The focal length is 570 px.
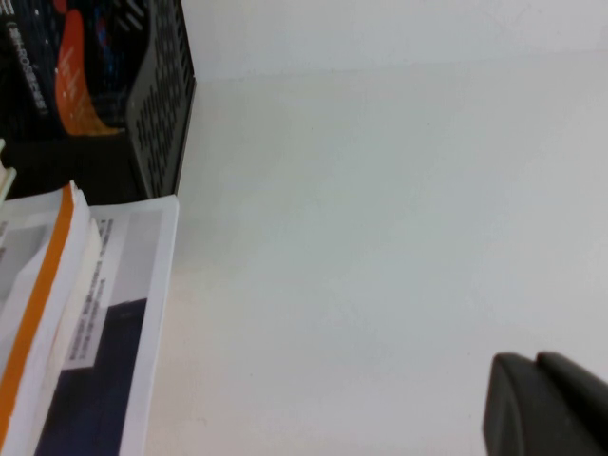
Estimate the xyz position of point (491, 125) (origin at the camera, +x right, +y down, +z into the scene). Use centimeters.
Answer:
(15.9, -9.7, 48.6)

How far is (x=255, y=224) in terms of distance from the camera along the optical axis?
40.1 cm

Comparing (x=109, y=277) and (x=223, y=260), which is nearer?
(x=109, y=277)

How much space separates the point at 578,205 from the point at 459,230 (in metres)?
0.089

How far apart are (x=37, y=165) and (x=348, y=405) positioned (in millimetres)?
213

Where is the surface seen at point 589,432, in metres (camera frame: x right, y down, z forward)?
(0.043, 0.028, 0.086)

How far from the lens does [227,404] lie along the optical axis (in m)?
0.293

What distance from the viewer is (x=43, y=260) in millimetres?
266

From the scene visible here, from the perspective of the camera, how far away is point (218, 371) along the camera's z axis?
1.011 ft

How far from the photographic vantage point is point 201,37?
55.1cm

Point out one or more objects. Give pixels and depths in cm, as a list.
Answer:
- striped book (57, 313): 25.1 cm

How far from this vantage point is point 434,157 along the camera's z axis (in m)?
0.455

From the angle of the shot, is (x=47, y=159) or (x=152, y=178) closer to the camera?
(x=47, y=159)

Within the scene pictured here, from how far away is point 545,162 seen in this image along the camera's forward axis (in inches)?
17.44

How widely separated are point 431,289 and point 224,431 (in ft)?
0.484

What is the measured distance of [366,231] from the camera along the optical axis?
390 millimetres

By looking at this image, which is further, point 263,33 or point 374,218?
point 263,33
